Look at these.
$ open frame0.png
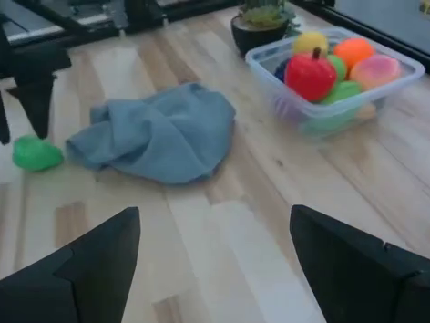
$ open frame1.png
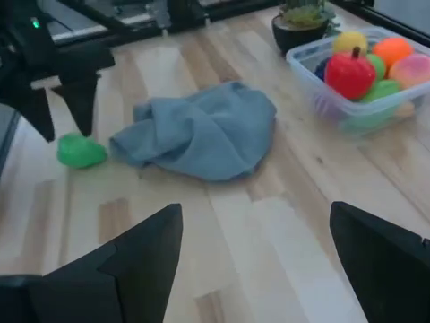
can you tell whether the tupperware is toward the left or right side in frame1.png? Right
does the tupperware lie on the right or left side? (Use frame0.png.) Right
